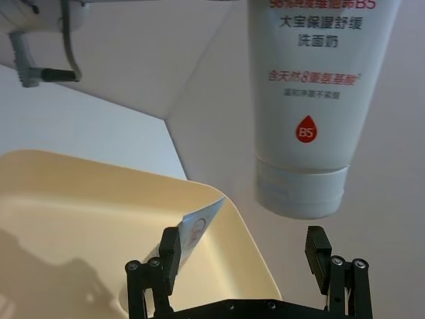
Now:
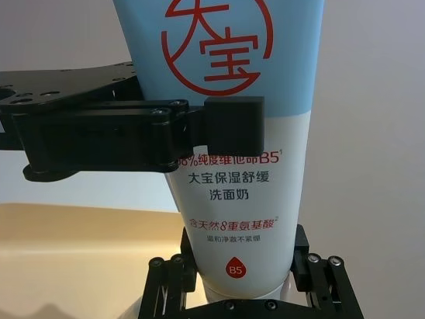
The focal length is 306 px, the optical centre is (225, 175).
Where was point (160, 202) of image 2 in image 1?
hidden
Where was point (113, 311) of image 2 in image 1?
hidden
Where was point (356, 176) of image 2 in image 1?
[374, 138]
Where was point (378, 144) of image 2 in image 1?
[396, 107]
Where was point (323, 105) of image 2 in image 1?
hidden
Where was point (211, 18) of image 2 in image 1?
out of view
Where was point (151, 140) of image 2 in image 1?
moved
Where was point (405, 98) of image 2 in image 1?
out of view
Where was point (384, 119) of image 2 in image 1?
[403, 83]
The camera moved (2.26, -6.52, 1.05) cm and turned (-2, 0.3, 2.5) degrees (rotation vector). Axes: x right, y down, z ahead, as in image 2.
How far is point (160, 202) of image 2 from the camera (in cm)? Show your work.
In image 1: hidden, so can't triangulate
Depth ≈ 61.3 cm
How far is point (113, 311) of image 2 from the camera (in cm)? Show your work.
In image 1: hidden, so can't triangulate
Depth ≈ 40.2 cm
